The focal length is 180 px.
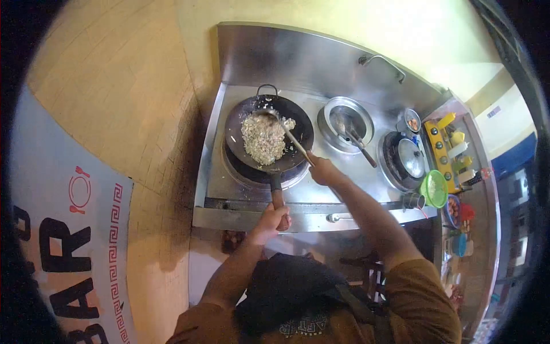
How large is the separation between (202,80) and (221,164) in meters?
0.619

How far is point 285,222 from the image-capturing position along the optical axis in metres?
0.495

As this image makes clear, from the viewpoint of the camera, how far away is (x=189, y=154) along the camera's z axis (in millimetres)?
1064

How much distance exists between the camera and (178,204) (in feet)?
2.991

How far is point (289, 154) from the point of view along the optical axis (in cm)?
74.6

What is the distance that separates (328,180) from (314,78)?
768mm

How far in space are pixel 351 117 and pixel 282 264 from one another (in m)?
0.836

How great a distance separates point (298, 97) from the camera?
35.63 inches

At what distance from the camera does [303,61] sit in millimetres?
937

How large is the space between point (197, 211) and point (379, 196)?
0.844 metres

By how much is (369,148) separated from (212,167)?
809 mm

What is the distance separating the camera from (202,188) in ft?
2.082

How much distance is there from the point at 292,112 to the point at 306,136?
0.135 metres

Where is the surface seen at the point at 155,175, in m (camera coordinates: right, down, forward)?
(-0.555, 0.024, 0.644)

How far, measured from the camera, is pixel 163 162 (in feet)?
2.361

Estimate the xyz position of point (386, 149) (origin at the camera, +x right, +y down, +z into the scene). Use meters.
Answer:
(0.587, -0.113, 0.844)

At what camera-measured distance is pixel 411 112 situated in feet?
2.886

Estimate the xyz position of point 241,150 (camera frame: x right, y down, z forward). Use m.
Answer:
(-0.146, -0.075, 0.670)
